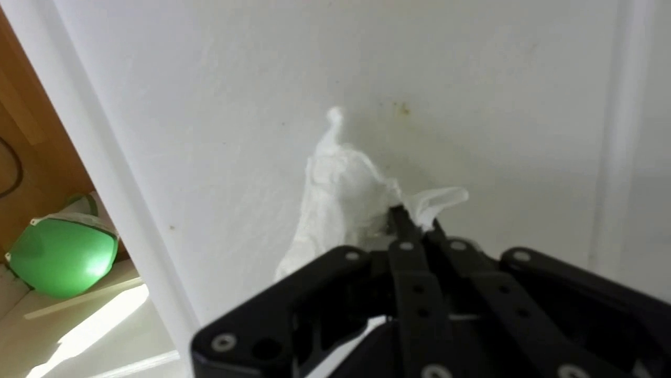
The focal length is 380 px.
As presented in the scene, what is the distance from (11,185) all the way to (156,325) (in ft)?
2.491

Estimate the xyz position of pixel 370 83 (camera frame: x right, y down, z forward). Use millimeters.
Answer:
(15, -51, 183)

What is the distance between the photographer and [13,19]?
0.160 metres

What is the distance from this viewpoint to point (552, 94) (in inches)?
7.62

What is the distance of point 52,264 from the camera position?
41.71 inches

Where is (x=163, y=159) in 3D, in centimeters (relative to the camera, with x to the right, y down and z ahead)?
(-8.7, -1.5, 19.1)

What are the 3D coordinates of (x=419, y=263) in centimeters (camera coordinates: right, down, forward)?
(2.5, 2.2, 11.7)

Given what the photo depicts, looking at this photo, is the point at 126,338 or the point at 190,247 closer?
the point at 190,247

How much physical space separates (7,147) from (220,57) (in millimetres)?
1389

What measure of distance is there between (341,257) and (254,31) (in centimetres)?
11.0

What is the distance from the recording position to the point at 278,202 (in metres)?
0.206

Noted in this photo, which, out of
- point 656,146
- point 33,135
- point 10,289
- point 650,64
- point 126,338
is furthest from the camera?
point 10,289

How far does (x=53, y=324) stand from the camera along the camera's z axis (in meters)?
1.110

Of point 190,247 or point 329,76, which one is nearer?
point 329,76

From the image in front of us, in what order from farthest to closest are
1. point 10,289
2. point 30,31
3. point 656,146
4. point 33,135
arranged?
point 10,289 → point 33,135 → point 656,146 → point 30,31

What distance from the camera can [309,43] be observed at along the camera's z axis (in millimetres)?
173

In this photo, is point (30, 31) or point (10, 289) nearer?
point (30, 31)

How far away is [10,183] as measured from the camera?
122.2 centimetres

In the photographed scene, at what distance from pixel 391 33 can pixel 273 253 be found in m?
0.132

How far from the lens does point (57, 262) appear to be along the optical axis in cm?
105.8

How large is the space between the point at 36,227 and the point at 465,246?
1228 millimetres

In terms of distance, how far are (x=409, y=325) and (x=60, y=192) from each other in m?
1.481

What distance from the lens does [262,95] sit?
0.595ft
